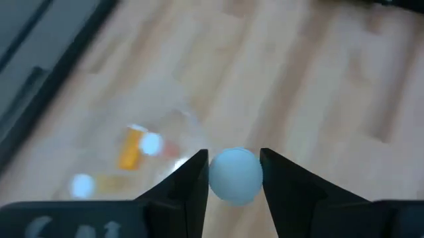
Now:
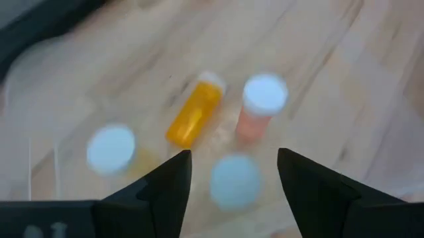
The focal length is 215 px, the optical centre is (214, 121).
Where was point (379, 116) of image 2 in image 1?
[245, 122]
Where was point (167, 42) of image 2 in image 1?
[108, 95]
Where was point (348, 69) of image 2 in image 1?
[227, 91]
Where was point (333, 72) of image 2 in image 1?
[217, 96]
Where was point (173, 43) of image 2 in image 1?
[112, 96]
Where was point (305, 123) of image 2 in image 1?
[198, 137]
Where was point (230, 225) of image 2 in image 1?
hidden
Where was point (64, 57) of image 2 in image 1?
[47, 120]
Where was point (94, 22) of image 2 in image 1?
[60, 90]
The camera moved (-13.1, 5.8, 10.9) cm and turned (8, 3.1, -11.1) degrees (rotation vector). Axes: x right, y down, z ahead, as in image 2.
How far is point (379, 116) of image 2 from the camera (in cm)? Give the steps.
Same point in image 1: (245, 122)
Lens distortion: small
Without the rotation = (245, 122) rotated by (-8, -3.1, 11.1) degrees = (230, 157)
Disparity in x = 230 − 379 = -149 px
Pixels from centre = 230 − 214 = 16 px
Depth = (focal length × move right − pixels from centre × move ahead) ÷ disparity = (215 × (-13.1) − 16 × 10.9) ÷ (-149) = (-2816.5 − 174.4) ÷ (-149) = -2990.9 ÷ (-149) = 20.1 cm
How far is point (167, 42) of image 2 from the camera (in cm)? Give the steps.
Same point in image 1: (108, 95)
Lens distortion: small
Without the rotation = (108, 95) rotated by (-8, -3.1, 11.1) degrees = (99, 103)
Disparity in x = 99 − 167 = -68 px
Pixels from centre = 99 − 214 = -115 px
Depth = (focal length × move right − pixels from centre × move ahead) ÷ disparity = (215 × (-13.1) − (-115) × 10.9) ÷ (-68) = (-2816.5 − (-1253.5)) ÷ (-68) = -1563 ÷ (-68) = 23.0 cm
